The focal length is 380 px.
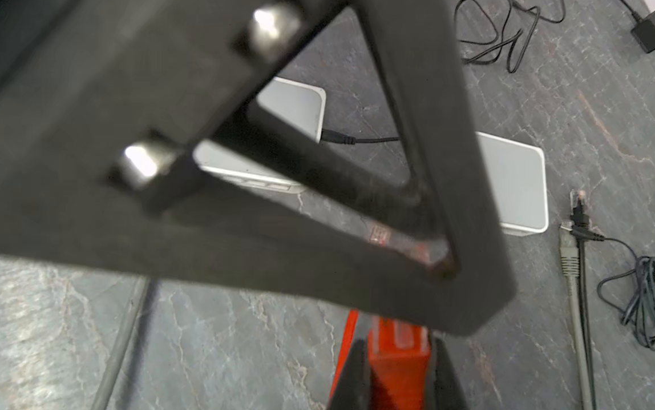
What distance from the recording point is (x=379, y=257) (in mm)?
68

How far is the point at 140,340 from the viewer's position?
0.249m

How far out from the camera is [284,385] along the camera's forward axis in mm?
258

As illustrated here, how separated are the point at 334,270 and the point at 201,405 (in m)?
0.216

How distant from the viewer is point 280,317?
26.4 cm

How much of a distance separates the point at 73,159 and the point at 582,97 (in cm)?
44.0

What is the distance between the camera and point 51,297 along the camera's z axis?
245mm

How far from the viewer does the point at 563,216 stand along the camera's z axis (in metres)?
0.323

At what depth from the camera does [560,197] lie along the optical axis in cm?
32.7

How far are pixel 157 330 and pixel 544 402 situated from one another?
268 millimetres

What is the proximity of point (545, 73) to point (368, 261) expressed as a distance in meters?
0.383

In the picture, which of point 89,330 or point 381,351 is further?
point 89,330

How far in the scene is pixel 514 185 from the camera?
0.292 m

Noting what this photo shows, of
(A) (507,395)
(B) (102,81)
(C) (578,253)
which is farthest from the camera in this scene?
(C) (578,253)

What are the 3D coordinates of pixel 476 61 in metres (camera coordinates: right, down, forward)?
(0.142, -0.127, 0.335)

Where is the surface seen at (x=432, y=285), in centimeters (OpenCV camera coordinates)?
(1.9, 1.3, 7.0)

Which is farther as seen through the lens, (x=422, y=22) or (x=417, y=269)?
(x=417, y=269)

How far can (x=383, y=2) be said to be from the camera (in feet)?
0.137

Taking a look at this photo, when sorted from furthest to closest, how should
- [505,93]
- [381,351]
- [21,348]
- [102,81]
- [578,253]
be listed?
[505,93] > [578,253] > [21,348] > [381,351] > [102,81]

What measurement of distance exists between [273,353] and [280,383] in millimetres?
16

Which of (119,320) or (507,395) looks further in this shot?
(507,395)

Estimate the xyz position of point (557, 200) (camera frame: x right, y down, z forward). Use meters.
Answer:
(0.211, -0.003, 0.326)

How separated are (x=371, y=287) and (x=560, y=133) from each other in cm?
36.0
